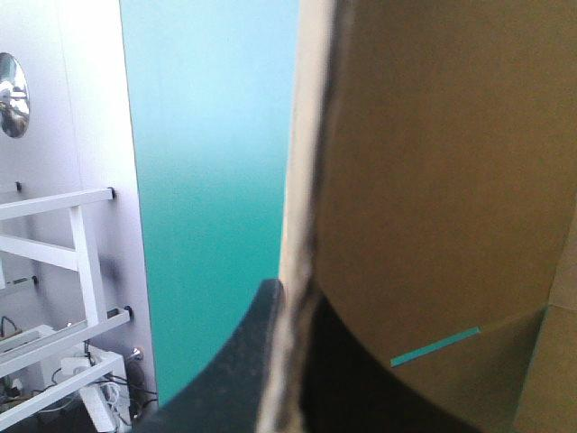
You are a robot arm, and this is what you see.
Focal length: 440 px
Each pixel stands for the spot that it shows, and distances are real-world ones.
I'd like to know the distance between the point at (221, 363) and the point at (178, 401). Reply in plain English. Straight line: 0.012 metres.
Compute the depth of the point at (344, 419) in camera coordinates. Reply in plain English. That's 0.060 metres.
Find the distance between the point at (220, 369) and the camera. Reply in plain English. The depth is 0.076 metres.
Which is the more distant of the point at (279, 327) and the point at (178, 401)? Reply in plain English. The point at (279, 327), it's more distant.
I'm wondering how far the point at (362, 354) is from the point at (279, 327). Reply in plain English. They're about 0.019 metres apart.
